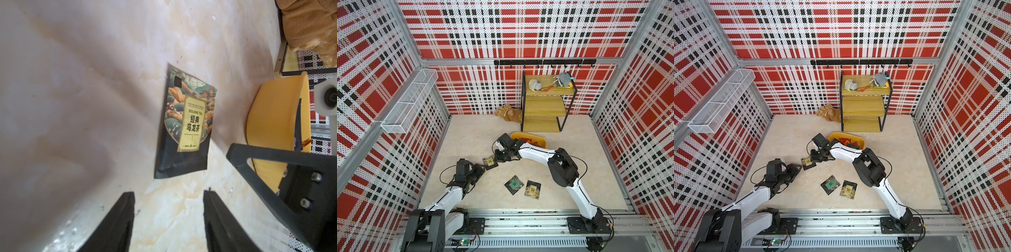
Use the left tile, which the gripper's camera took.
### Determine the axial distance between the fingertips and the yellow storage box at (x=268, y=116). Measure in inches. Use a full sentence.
Counting only the direction the gripper points, the yellow storage box at (x=268, y=116) is ahead of the jaw tips by 5.7 inches.

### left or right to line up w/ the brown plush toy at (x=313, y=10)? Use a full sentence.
To reach the brown plush toy at (x=313, y=10), the hand has to go right.

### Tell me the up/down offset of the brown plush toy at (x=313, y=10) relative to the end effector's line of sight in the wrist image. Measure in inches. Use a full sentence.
In the gripper frame, the vertical correction needed to align with the brown plush toy at (x=313, y=10) is 4.3 inches up.

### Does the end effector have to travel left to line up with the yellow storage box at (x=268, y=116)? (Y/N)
N

